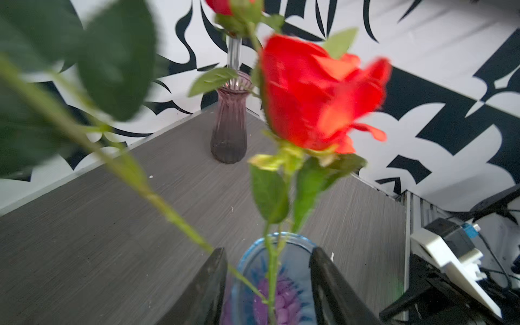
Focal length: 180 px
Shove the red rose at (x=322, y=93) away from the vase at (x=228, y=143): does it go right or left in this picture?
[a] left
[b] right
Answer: b
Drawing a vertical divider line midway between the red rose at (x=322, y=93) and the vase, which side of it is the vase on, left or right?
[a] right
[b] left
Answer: b
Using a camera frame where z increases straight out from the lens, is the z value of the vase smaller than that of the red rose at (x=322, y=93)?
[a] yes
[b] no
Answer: b
